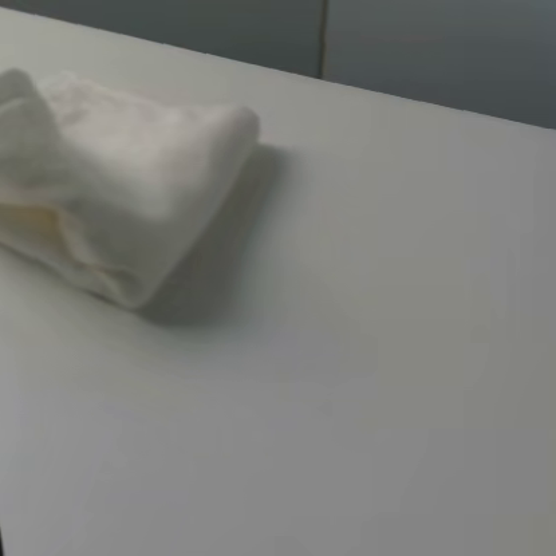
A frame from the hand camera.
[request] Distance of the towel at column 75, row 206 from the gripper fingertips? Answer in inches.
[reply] About 14.1 in
